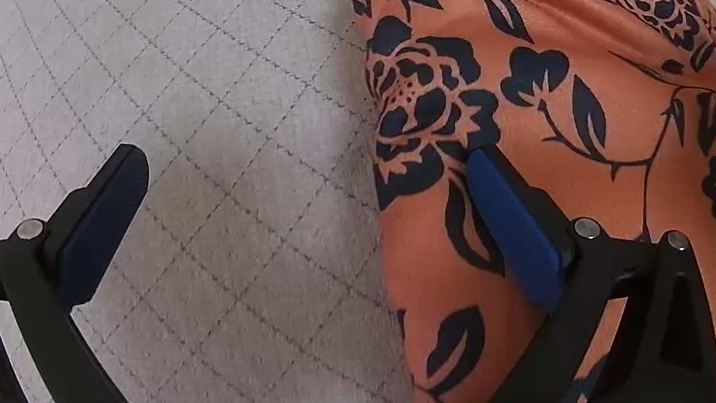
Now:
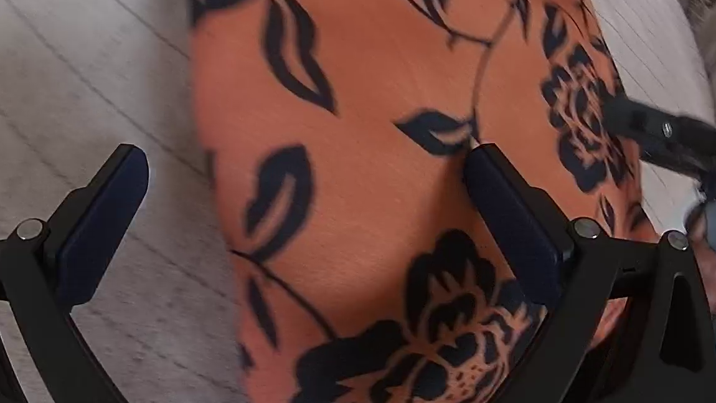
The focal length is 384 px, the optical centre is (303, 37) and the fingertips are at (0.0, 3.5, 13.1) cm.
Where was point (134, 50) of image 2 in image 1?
[328, 211]
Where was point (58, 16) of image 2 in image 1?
[251, 183]
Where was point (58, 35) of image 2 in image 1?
[254, 200]
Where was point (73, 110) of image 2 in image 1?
[274, 266]
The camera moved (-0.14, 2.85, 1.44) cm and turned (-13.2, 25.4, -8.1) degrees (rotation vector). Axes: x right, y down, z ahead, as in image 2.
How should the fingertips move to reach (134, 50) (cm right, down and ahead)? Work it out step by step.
Match in image 1: (328, 211)
Lens distortion: too large to triangulate
Estimated depth ≈ 13.3 cm
Right of the camera ≈ -6.3 cm
Down from the camera ≈ 0.5 cm
Offset = (right, down, depth) − fingertips = (-6.3, 0.5, 13.3) − (0.0, 3.5, 13.1) = (-6.3, -3.0, 0.2) cm
If I closed now, would that point be between the fingertips? no
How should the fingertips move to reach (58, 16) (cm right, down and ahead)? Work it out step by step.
Match in image 1: (251, 183)
Lens distortion: too large to triangulate
Estimated depth ≈ 12.7 cm
Right of the camera ≈ -9.5 cm
Down from the camera ≈ -0.8 cm
Offset = (right, down, depth) − fingertips = (-9.5, -0.8, 12.7) − (0.0, 3.5, 13.1) = (-9.5, -4.3, -0.4) cm
If I closed now, would that point be between the fingertips? no
